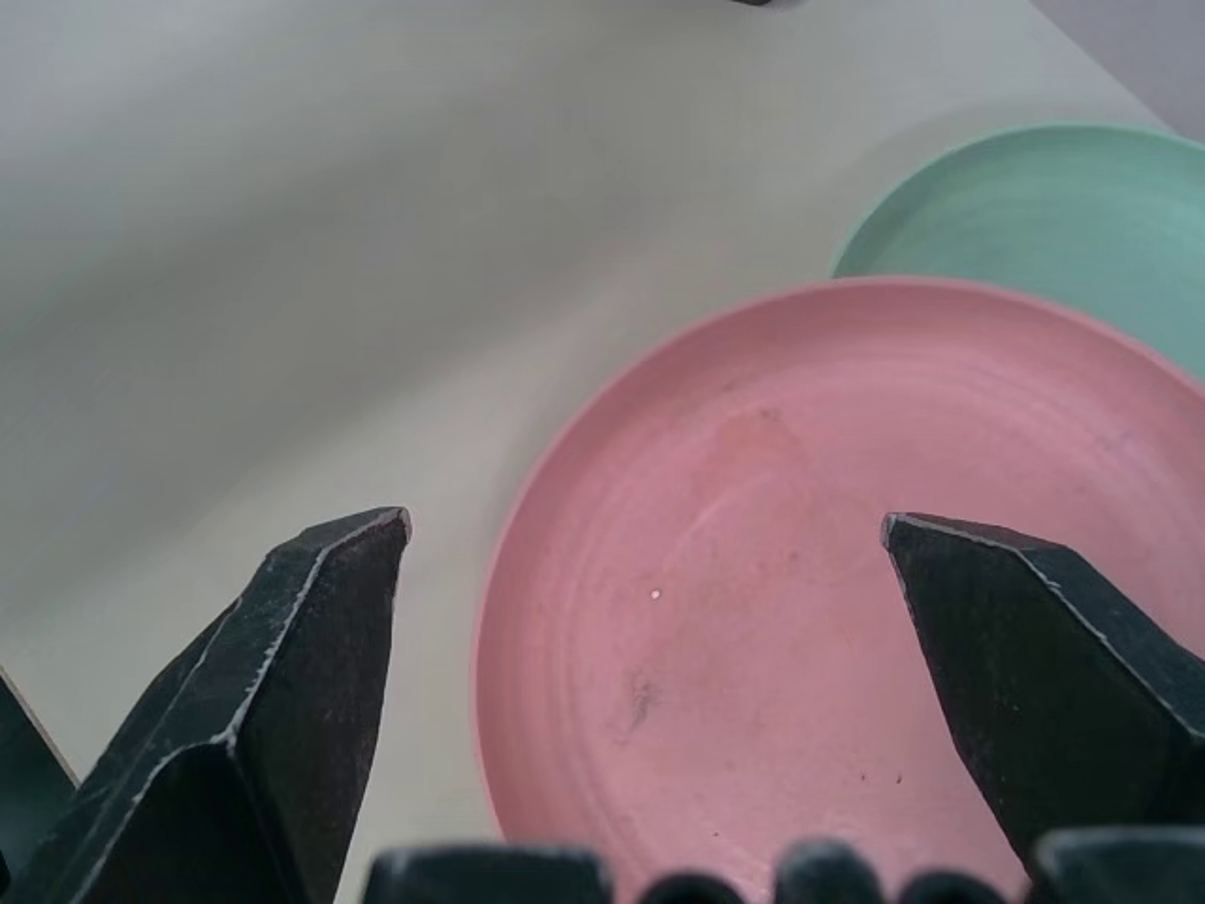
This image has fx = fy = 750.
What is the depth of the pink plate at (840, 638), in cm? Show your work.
Physical span ~ 14.8 cm
Edges: (835, 284), (844, 837)
Span in the image = sqrt((844 - 835)**2 + (837 - 284)**2) = 553 px
Depth = focal length * physical span / span in the image = 750 * 14.8 / 553 = 20.1 cm
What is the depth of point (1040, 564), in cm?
7.4
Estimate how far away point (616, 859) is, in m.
0.188
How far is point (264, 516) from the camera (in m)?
0.214
